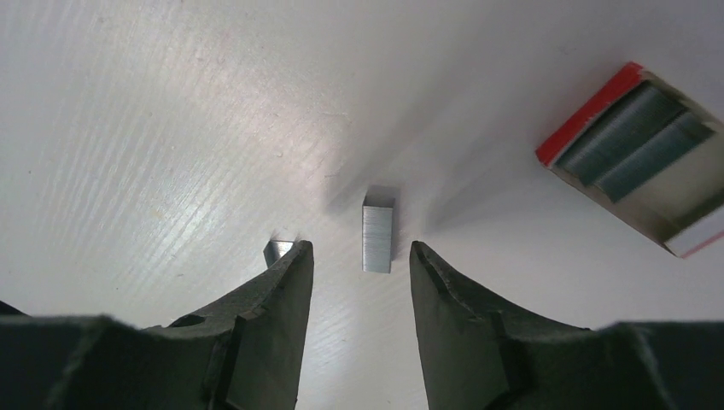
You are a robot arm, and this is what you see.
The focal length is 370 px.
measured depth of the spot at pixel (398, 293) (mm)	179
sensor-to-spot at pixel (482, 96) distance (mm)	120
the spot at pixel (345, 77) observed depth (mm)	124
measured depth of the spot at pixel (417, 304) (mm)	127
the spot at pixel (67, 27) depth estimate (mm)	129
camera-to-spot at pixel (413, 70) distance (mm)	119
